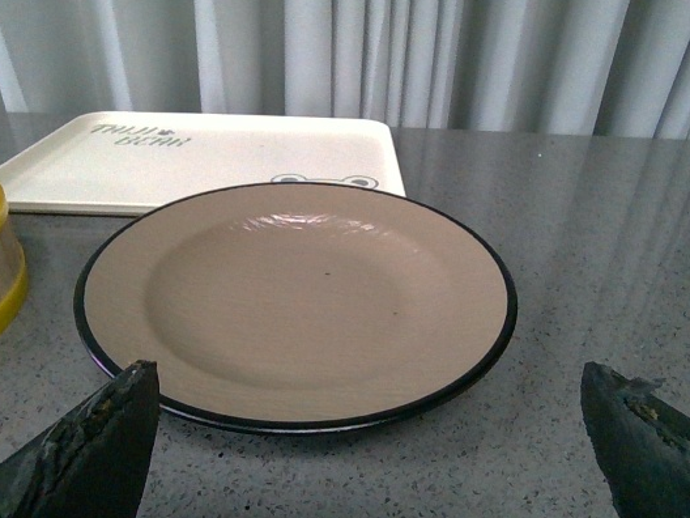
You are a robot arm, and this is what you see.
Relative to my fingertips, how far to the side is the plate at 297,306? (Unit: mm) To line the gripper up with the plate at 297,306, it needs to move 20 mm to the left.
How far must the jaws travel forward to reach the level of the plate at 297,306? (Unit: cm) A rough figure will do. The forward offset of the plate at 297,306 from the gripper's fingertips along the approach axis is 17 cm.
